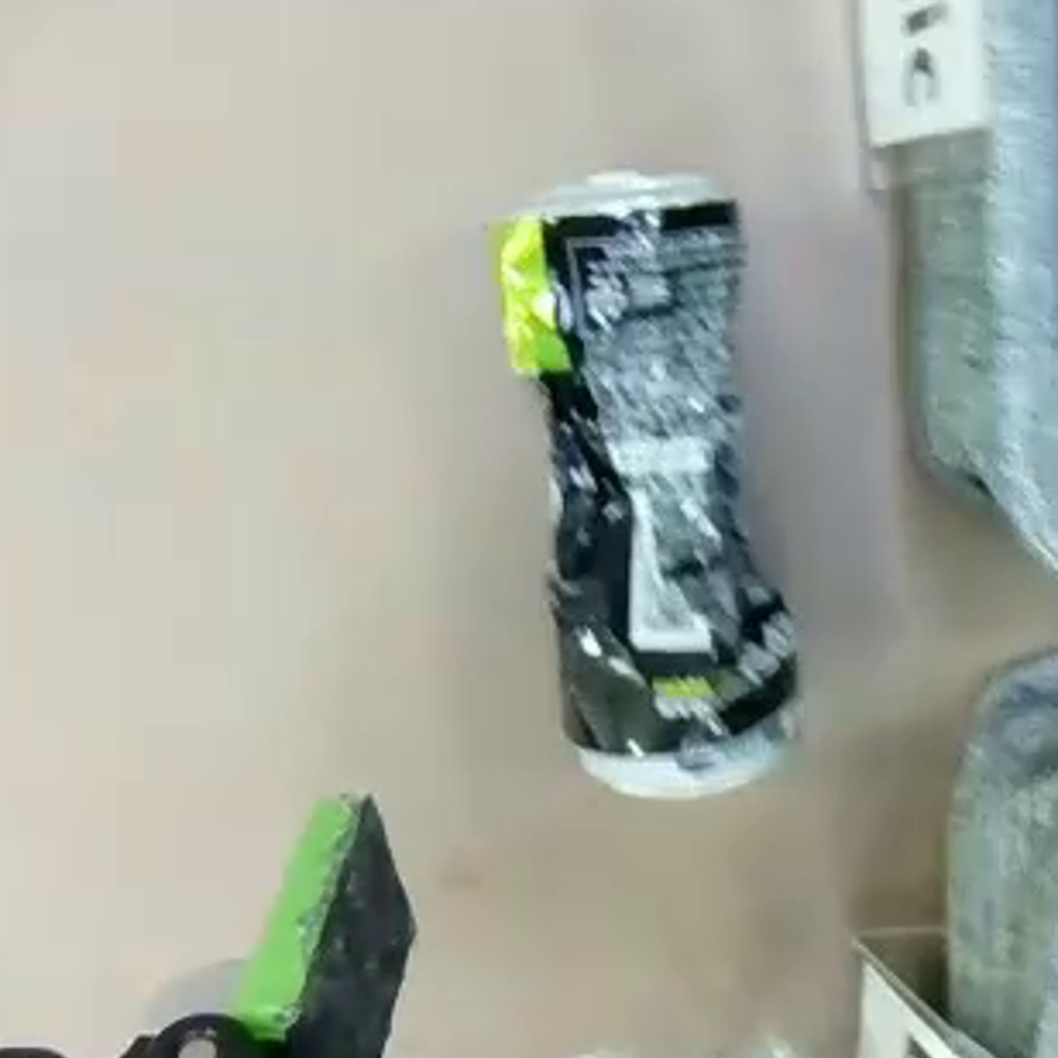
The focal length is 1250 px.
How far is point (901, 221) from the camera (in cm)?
29.8
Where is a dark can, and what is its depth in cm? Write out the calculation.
Pixel: (650, 527)
Edges: (608, 175), (690, 795)
Size in pixels = sqrt((690 - 608)**2 + (795 - 175)**2) = 625 px
True size ~ 13.3 cm
Depth = focal length * true size / size in pixels = 1250 * 13.3 / 625 = 26.6 cm
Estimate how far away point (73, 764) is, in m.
0.323
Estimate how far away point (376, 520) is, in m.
0.311
